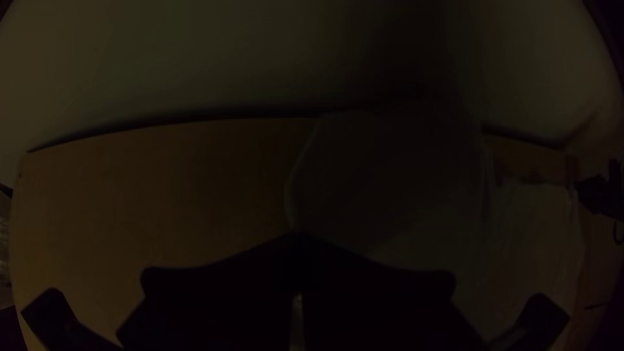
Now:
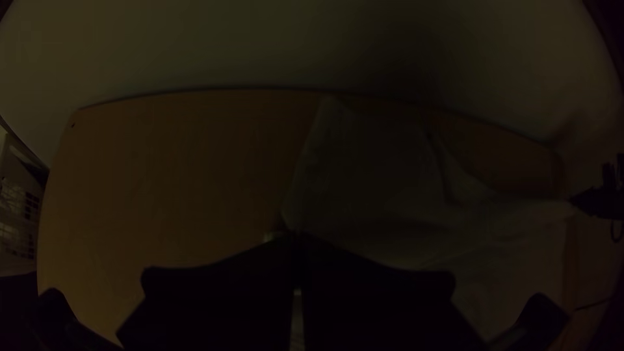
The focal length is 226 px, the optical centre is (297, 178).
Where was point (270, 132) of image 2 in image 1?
[211, 185]
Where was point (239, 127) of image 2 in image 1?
[169, 175]
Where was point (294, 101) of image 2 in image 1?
[253, 123]
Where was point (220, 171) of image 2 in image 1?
[148, 251]
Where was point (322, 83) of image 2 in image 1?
[297, 88]
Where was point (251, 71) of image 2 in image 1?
[182, 83]
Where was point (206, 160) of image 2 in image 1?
[131, 232]
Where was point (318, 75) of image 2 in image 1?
[289, 76]
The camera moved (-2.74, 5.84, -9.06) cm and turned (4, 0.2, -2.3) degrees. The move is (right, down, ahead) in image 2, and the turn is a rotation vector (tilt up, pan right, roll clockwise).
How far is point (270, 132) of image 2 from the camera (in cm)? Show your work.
Match in image 1: (211, 185)
Lens distortion: small
With the camera's turn undone = (211, 185) rotated by (-4, -0.2, 2.3) degrees = (209, 197)
Parallax in y = 197 - 132 = 65 px
Pixels from centre = 197 - 178 = 19 px
Depth = (focal length · move down - pixels from centre · move ahead) / parallax = (226 · 5.84 - 19 · (-9.06)) / 65 = (1319.84 - (-172.14)) / 65 = 1491.98 / 65 = 23.0 cm
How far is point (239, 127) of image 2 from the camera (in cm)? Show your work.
Match in image 1: (169, 175)
Lens distortion: too large to triangulate
Estimated depth ≈ 22.8 cm
